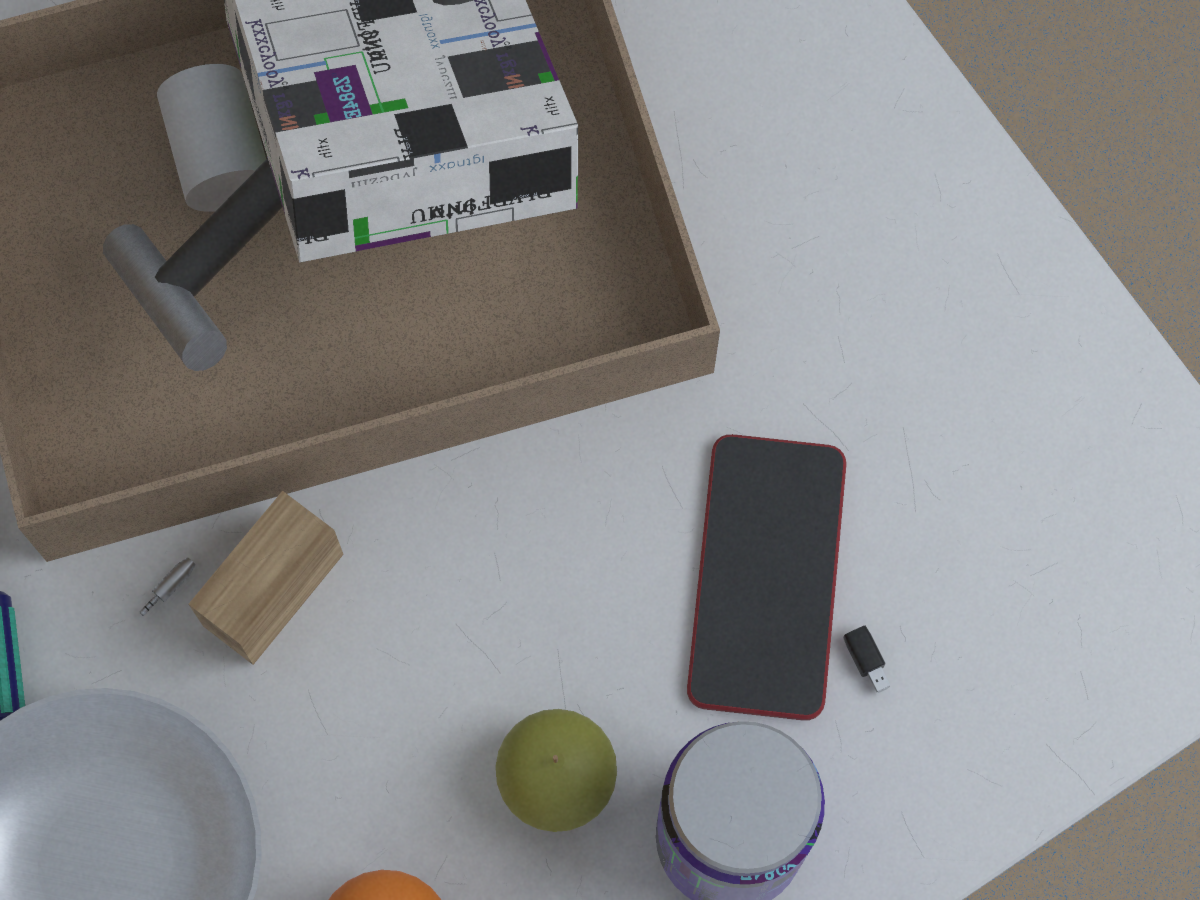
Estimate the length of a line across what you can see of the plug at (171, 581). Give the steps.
Actual size ≈ 4.1 cm
Opposite edges: (141, 614), (191, 561)
Apparent size = √((191 - 141)² + (614 - 561)²) = 73 px
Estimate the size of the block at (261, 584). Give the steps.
Actual size ≈ 8.5 cm
Opposite edges: (218, 637), (316, 517)
Apparent size = √((316 - 218)² + (637 - 517)²) = 155 px
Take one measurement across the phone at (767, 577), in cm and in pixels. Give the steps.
Actual size ≈ 7.8 cm
Opposite edges: (699, 570), (835, 584)
Apparent size = √((835 - 699)² + (584 - 570)²) = 137 px
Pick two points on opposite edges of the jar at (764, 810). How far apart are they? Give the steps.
Actual size ≈ 8.4 cm
Opposite edges: (659, 810), (824, 810)
Apparent size = 824 - 659 = 165 px
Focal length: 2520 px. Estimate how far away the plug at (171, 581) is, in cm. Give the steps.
Distance from the camera = focal length · actual size / apparent size = 2520 · 4.1 / 73 = 141.5 cm
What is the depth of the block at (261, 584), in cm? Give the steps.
Distance from the camera = focal length · actual size / apparent size = 2520 · 8.5 / 155 = 138.2 cm
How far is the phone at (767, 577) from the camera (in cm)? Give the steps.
Distance from the camera = focal length · actual size / apparent size = 2520 · 7.8 / 137 = 143.5 cm
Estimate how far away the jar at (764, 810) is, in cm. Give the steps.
Distance from the camera = focal length · actual size / apparent size = 2520 · 8.4 / 165 = 128.3 cm
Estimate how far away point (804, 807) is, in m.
1.255
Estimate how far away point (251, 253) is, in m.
1.492
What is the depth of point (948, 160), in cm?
151.4
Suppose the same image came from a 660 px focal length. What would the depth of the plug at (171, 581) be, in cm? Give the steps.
Distance from the camera = focal length · actual size / apparent size = 660 · 4.1 / 73 = 37.1 cm
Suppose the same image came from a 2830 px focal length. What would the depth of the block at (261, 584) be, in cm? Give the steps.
Distance from the camera = focal length · actual size / apparent size = 2830 · 8.5 / 155 = 155.2 cm
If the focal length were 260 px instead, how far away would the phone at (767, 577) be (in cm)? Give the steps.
Distance from the camera = focal length · actual size / apparent size = 260 · 7.8 / 137 = 14.8 cm
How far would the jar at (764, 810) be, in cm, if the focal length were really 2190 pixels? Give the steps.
Distance from the camera = focal length · actual size / apparent size = 2190 · 8.4 / 165 = 111.5 cm
